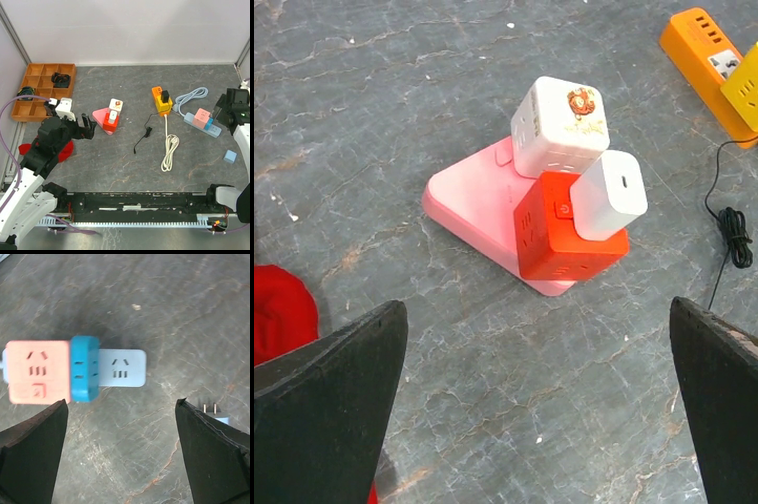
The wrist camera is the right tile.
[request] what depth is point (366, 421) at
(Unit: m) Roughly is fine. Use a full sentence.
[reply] In camera coordinates, point (366, 421) has a depth of 0.12 m.
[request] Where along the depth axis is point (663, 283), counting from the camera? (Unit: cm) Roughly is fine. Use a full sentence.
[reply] Point (663, 283) is at a depth of 39 cm.
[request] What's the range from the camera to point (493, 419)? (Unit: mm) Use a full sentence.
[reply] The estimated depth of point (493, 419) from the camera is 334 mm.
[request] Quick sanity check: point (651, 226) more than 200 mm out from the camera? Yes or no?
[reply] Yes
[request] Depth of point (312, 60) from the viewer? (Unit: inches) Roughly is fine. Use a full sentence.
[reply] The distance from the camera to point (312, 60) is 17 in.
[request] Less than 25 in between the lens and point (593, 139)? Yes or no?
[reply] Yes
